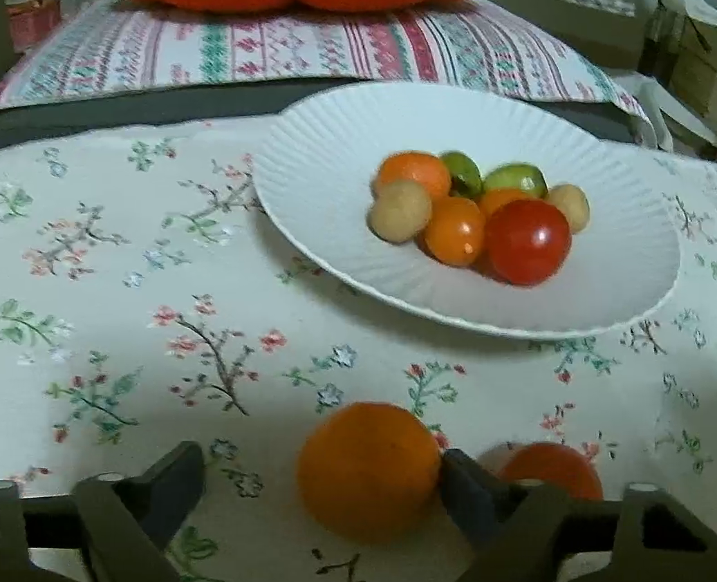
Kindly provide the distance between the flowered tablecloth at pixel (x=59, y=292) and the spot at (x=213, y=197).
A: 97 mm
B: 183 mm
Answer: A
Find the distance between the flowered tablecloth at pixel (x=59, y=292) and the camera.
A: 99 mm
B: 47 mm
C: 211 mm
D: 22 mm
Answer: C
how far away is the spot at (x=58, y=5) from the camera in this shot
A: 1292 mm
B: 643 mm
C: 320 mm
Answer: A
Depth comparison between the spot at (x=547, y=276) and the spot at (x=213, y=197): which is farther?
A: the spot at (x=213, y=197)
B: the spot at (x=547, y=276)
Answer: A
